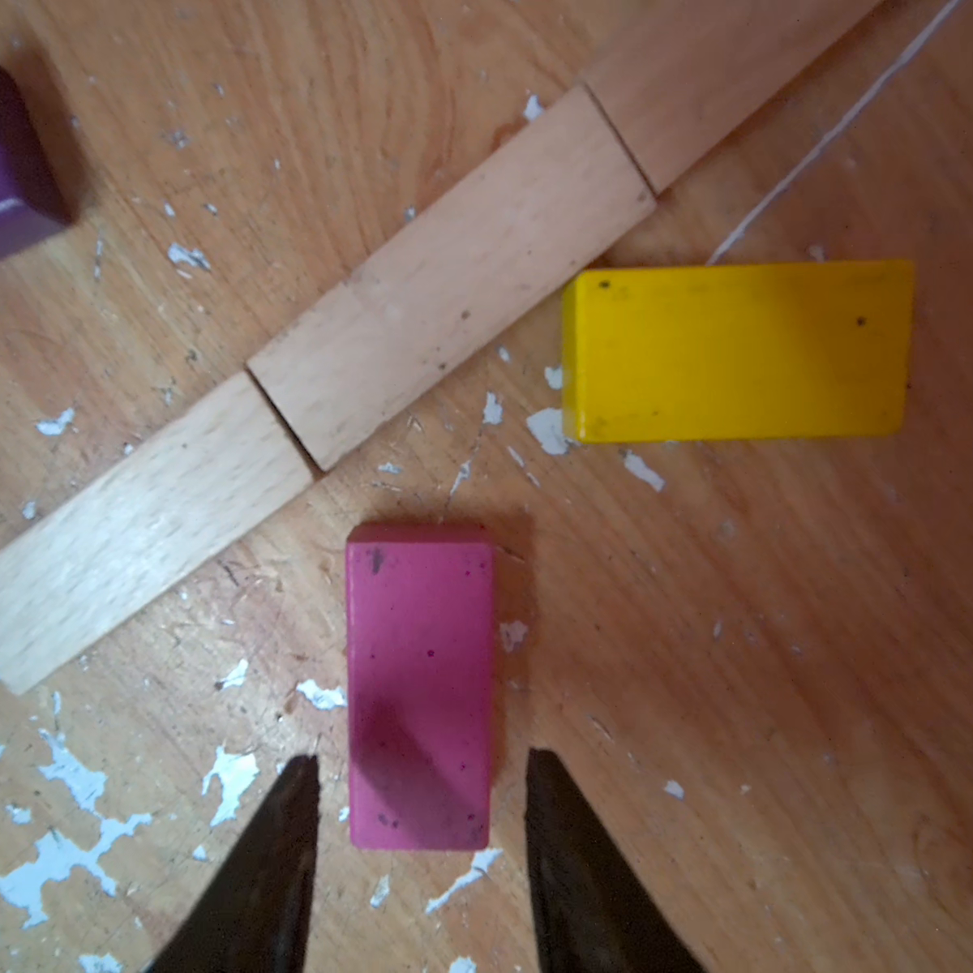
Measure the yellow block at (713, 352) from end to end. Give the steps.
True span: about 6.1 cm
Endpoints: (564, 357), (908, 347)
Span in the image = sqrt((908 - 564)^2 + (357 - 347)^2) = 344 px
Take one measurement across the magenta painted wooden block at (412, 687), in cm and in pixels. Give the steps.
True span: about 2.6 cm
Endpoints: (349, 688), (491, 686)
Span in the image = sqrt((491 - 349)^2 + (688 - 686)^2) = 142 px
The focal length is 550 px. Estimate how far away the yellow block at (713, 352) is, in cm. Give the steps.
Distance from the camera = focal length * true span / span in the image = 550 * 6.1 / 344 = 9.8 cm
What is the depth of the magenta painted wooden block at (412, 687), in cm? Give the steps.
Distance from the camera = focal length * true span / span in the image = 550 * 2.6 / 142 = 10.1 cm
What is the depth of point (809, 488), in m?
0.12
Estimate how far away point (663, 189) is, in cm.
9.9
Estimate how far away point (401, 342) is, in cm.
10.2
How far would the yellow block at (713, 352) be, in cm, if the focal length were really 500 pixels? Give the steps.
Distance from the camera = focal length * true span / span in the image = 500 * 6.1 / 344 = 8.9 cm
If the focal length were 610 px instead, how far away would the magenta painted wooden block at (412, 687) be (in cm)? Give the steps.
Distance from the camera = focal length * true span / span in the image = 610 * 2.6 / 142 = 11.2 cm
